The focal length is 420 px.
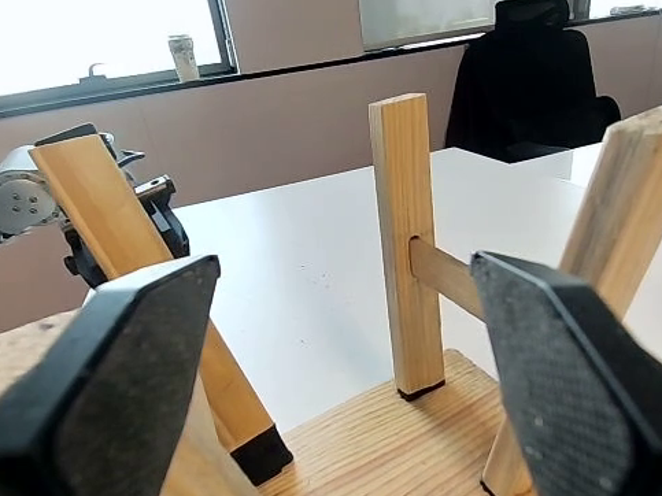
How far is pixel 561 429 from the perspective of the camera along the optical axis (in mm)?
66

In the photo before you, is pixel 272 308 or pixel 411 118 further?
pixel 272 308

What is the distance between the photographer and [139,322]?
73mm

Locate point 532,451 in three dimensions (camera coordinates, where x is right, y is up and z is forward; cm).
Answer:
(3.7, -3.7, 7.5)

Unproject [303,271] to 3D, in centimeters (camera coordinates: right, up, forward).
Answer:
(-3.6, -3.2, 56.1)

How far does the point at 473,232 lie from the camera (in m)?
0.577

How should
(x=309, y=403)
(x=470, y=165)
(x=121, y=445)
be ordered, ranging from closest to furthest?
(x=121, y=445)
(x=309, y=403)
(x=470, y=165)

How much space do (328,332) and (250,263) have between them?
21.6cm

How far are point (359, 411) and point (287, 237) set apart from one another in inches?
15.79

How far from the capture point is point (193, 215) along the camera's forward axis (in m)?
0.821

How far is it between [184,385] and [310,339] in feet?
1.148

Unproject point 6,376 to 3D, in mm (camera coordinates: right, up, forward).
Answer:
(-54, -21, 73)

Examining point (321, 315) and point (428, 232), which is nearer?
point (428, 232)

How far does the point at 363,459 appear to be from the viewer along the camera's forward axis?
26.9 cm

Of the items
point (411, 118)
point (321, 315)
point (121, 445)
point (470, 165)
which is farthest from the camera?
point (470, 165)

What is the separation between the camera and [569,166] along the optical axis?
0.736 meters

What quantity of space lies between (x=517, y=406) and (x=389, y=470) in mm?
207

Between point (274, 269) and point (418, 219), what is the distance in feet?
1.179

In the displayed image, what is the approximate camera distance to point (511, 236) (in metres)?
0.550

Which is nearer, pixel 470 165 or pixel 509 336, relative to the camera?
pixel 509 336

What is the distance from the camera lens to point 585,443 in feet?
0.194

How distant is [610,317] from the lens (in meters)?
0.064

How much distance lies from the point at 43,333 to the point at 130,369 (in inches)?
0.89
